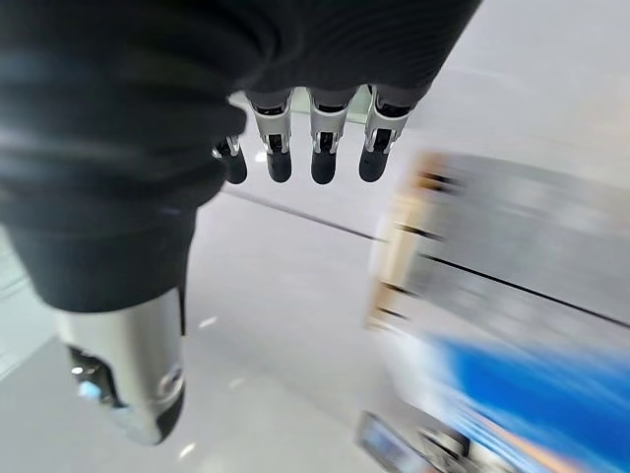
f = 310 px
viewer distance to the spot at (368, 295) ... 0.71 m.
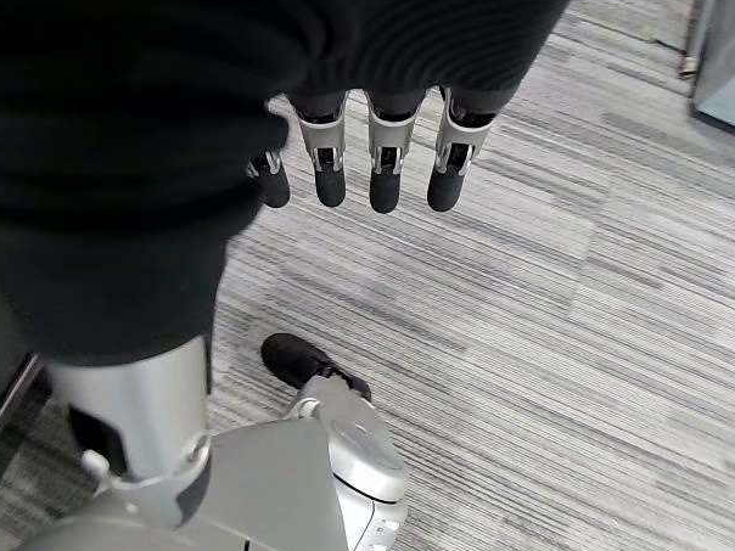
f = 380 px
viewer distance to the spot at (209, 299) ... 0.07 m.
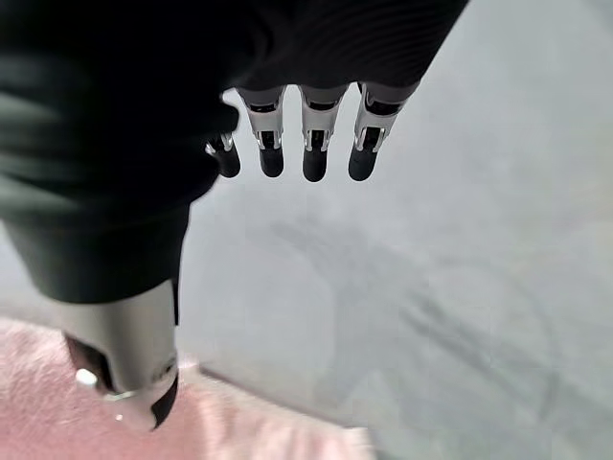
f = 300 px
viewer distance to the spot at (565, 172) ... 0.33 m.
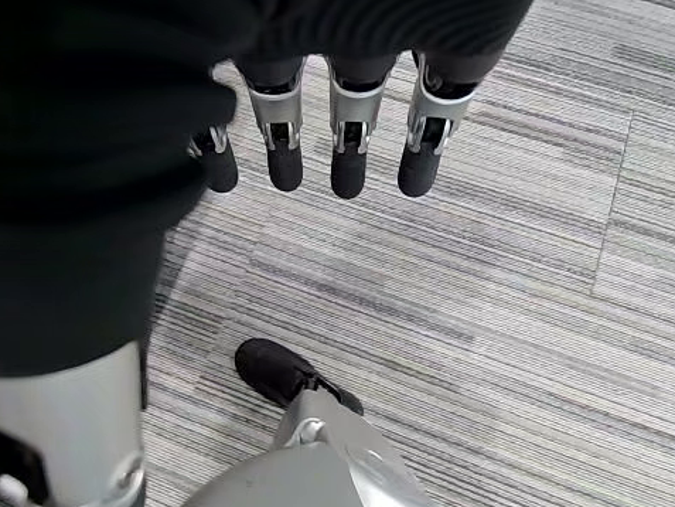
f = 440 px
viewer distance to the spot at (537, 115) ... 0.71 m.
